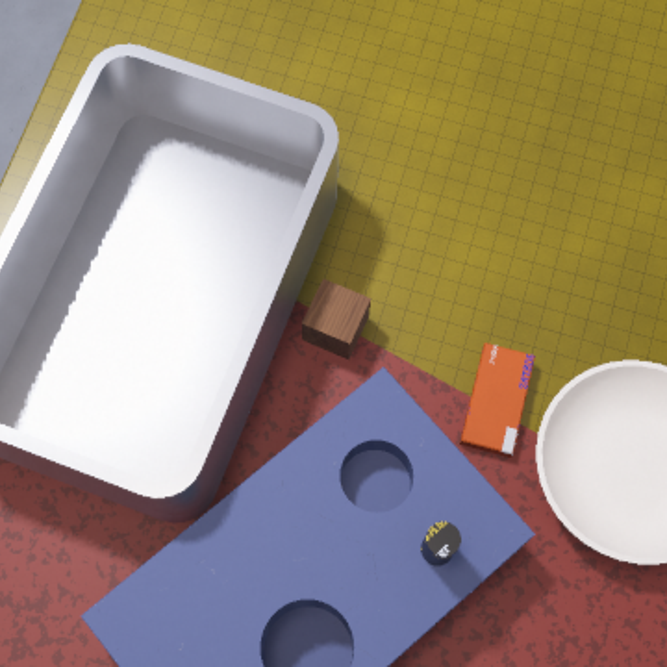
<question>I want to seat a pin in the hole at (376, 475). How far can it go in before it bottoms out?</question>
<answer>about 0.022 m</answer>
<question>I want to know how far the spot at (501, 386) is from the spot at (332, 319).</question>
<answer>about 0.098 m</answer>
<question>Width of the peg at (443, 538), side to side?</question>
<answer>about 0.016 m</answer>
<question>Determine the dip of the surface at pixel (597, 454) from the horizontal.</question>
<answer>about 0°</answer>
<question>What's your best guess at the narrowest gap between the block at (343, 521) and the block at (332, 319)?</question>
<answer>about 0.023 m</answer>
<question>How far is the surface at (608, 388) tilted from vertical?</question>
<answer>about 44°</answer>
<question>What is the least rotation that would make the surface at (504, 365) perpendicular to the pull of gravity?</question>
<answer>about 0°</answer>
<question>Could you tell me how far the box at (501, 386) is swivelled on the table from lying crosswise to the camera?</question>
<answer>about 75°</answer>
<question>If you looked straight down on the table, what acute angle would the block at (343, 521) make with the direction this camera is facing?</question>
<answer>about 48°</answer>
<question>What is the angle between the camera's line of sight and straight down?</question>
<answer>about 19°</answer>
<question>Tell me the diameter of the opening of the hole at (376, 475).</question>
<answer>about 0.037 m</answer>
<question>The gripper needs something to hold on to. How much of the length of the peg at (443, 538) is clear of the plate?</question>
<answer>about 0.033 m</answer>
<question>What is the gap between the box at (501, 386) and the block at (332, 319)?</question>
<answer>about 0.065 m</answer>
